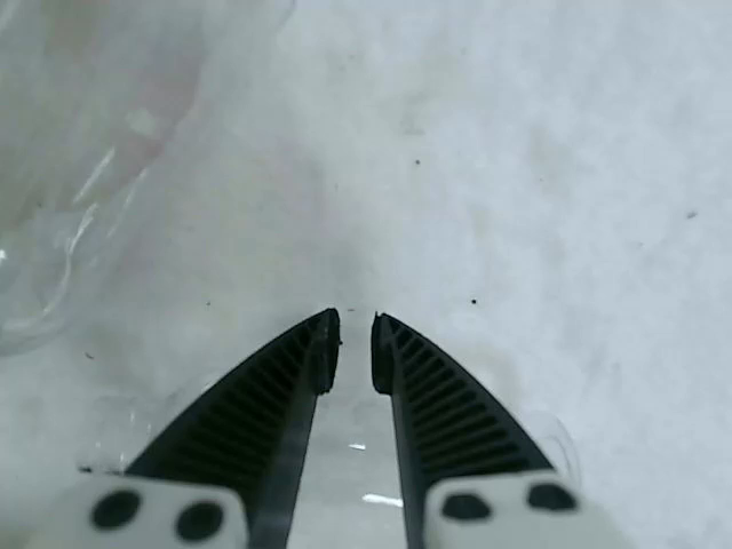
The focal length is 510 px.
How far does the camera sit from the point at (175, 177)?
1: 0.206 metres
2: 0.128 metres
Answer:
2
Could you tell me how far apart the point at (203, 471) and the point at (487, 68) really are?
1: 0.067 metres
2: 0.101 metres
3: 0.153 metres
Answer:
2
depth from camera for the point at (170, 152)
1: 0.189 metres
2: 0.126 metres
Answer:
2
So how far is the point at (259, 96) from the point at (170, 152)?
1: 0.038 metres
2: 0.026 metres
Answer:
2
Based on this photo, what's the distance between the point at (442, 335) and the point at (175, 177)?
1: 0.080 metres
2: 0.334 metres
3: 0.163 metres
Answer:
1
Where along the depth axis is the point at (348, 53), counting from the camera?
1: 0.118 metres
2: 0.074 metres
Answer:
1
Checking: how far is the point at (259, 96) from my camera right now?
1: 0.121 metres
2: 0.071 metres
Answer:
1
